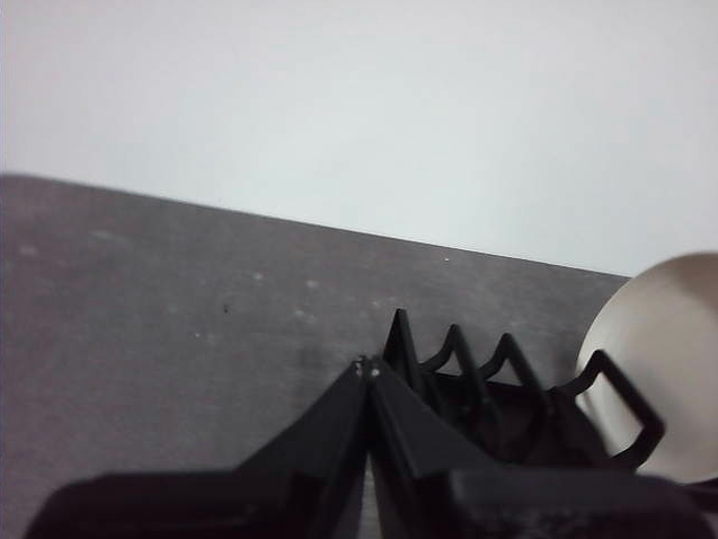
<question>camera to pixel (x=356, y=129) distance pls
A rough figure will do.</question>
<answer>0.74 m or so.</answer>
<question>Is pixel (x=692, y=297) located more distant from the camera compared to pixel (x=435, y=422)? Return a boolean.</question>
<answer>true</answer>
<question>Range to pixel (x=564, y=289)? A rough figure will do.</question>
<answer>About 0.79 m from the camera.</answer>
